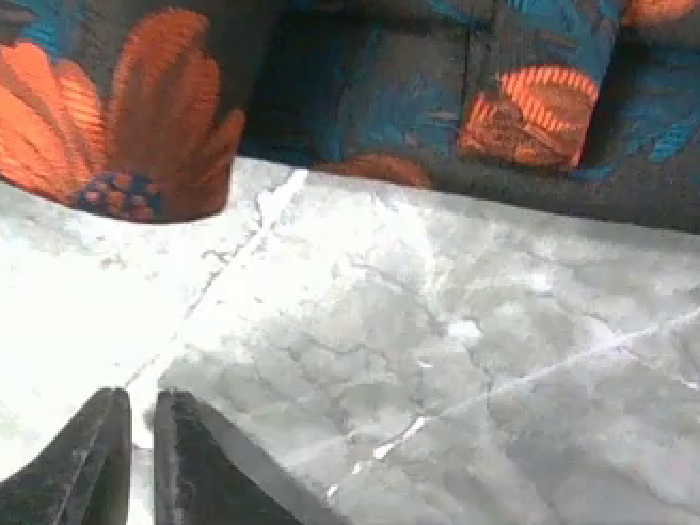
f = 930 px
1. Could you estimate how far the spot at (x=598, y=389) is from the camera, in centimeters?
Close to 13.4 centimeters.
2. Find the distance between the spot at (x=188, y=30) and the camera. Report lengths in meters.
Depth: 0.101 meters.
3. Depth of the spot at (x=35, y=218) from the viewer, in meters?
I'd say 0.153 meters.
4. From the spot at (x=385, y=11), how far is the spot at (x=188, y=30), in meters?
0.032 meters or so.
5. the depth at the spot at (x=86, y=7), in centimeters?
9.8 centimeters from the camera.
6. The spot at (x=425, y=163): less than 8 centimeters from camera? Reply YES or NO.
NO.
